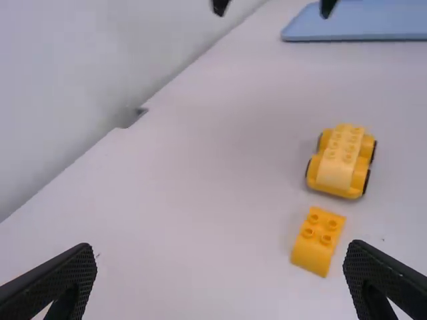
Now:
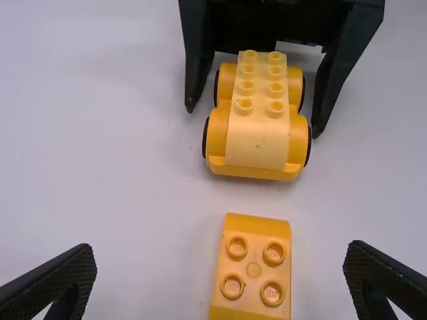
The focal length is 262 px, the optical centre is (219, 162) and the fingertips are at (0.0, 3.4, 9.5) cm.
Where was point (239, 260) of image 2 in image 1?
[313, 224]
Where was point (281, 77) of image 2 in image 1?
[356, 141]
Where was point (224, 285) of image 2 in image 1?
[304, 231]
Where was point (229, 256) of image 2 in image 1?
[309, 222]
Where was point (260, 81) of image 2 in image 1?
[343, 143]
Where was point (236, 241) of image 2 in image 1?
[314, 216]
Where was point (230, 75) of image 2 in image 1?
[328, 137]
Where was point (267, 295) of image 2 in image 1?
[324, 239]
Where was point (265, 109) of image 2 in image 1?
[342, 157]
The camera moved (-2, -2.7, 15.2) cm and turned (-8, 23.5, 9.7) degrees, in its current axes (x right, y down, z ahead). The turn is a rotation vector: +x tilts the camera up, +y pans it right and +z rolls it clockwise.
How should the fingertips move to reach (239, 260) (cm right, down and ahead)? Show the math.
Match in image 1: (313, 224)
Lens distortion: small
Corrected for the turn = (313, 224) rotated by (8, -23.5, -9.7) degrees = (207, 177)
Shift in y = 177 − 260 = -83 px
Pixels from centre = 177 − 162 = 15 px
Depth = (focal length × move down − pixels from centre × move ahead) ÷ shift = (262 × (-2.7) − 15 × 15.2) ÷ (-83) = (-707.4 − 228) ÷ (-83) = -935.4 ÷ (-83) = 11.3 cm
Right of the camera = (x − centre x) × depth ÷ focal length = (239 − 219) × 11.3 ÷ 262 = 0.9 cm
Down from the camera = (y − centre y) × depth ÷ focal length = (260 − 162) × 11.3 ÷ 262 = 4.2 cm
Offset = (right, down, depth) − fingertips = (0.9, 4.2, 11.3) − (0.0, 3.4, 9.5) = (0.9, 0.8, 1.8) cm
Between the fingers? maybe
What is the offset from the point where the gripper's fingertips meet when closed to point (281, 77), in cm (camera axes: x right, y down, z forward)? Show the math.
Match in image 1: (356, 141)
Lens distortion: small
Corrected for the turn = (356, 141) rotated by (8, -23.5, -9.7) degrees = (232, 95)
Shift in x = 232 − 281 = -49 px
Pixels from centre = 232 − 219 = 13 px
Depth = (focal length × move right − pixels from centre × move ahead) ÷ shift = (262 × (-2) − 13 × 15.2) ÷ (-49) = (-524 − 197.6) ÷ (-49) = -721.6 ÷ (-49) = 14.7 cm
Right of the camera = (x − centre x) × depth ÷ focal length = (281 − 219) × 14.7 ÷ 262 = 3.5 cm
Down from the camera = (y − centre y) × depth ÷ focal length = (77 − 162) × 14.7 ÷ 262 = -4.8 cm
Offset = (right, down, depth) − fingertips = (3.5, -4.8, 14.7) − (0.0, 3.4, 9.5) = (3.5, -8.2, 5.2) cm
Between the fingers? no
